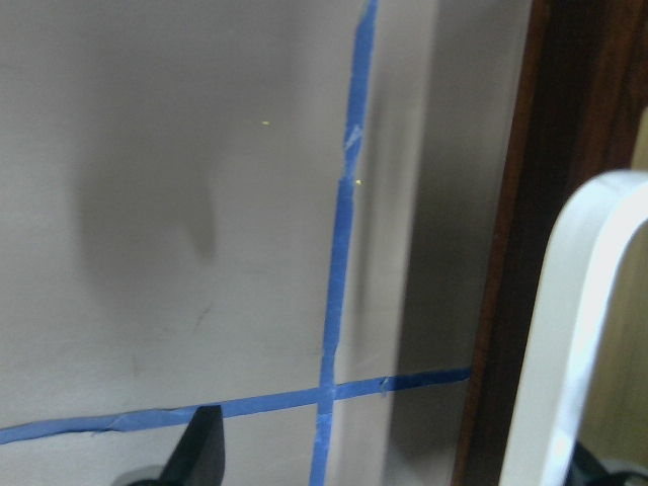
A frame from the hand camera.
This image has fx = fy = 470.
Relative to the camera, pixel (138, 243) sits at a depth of 21.1 cm.
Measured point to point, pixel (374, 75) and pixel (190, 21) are 9.0 cm apart.
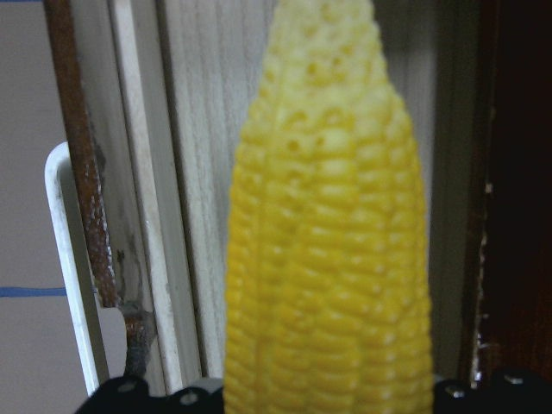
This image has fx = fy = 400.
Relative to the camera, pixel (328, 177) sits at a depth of 9.9 cm.
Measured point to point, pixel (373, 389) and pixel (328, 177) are 5.5 cm apart.
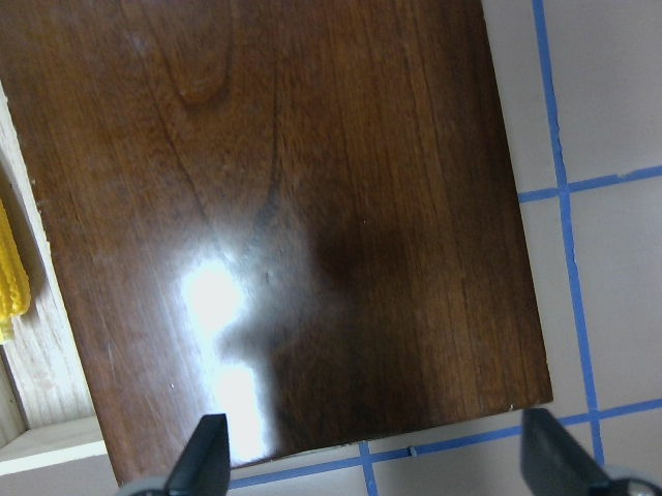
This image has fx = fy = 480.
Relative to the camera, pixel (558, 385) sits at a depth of 49.7 cm.
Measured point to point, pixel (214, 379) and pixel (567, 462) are 20.3 cm apart.
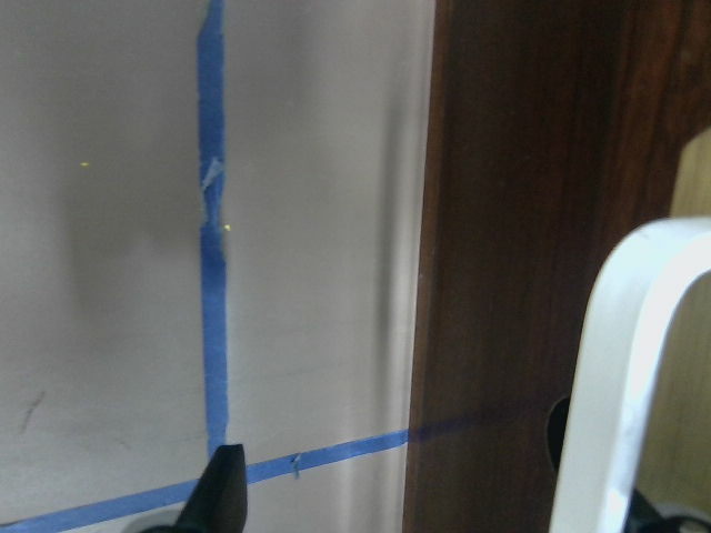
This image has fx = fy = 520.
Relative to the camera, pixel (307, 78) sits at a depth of 21.7 cm.
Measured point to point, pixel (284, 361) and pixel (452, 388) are 8.0 cm apart.
